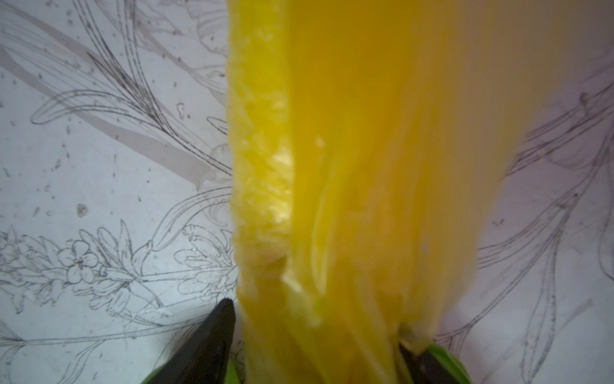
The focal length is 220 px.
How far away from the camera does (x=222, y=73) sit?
9.4 centimetres

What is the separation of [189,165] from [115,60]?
5.2cm

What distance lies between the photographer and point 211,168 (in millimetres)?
101

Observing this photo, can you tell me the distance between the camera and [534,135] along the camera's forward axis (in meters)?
0.094

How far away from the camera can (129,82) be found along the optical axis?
95mm

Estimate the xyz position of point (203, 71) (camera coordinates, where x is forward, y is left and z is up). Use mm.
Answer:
(94, 43, 47)

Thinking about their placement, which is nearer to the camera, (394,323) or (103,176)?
(394,323)

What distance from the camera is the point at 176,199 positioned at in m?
0.104

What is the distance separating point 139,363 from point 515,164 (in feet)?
0.696

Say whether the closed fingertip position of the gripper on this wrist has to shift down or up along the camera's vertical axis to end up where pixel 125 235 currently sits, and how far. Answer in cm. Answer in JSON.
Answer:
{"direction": "up", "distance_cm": 2.9}

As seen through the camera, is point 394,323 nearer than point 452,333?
Yes

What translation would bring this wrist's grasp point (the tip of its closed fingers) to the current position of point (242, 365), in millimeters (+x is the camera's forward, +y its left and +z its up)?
(9, 29, -29)

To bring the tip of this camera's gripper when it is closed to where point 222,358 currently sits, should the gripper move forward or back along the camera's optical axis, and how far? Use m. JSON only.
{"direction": "back", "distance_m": 0.026}

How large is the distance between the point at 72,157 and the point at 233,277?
0.305ft

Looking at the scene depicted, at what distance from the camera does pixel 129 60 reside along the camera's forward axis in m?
0.094

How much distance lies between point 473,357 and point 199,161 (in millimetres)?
167

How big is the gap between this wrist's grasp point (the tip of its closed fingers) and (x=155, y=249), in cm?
7.8

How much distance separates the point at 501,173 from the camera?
0.096 metres

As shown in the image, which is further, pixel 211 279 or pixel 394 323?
pixel 211 279

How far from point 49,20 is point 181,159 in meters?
0.076

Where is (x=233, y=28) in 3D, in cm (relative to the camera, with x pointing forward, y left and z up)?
(9.0, 2.8, 6.2)

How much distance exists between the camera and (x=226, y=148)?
3.89 inches

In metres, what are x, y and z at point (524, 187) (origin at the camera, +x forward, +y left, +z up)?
(0.098, -0.101, 0.000)

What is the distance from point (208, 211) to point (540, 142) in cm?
15.3

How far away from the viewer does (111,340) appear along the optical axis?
118mm
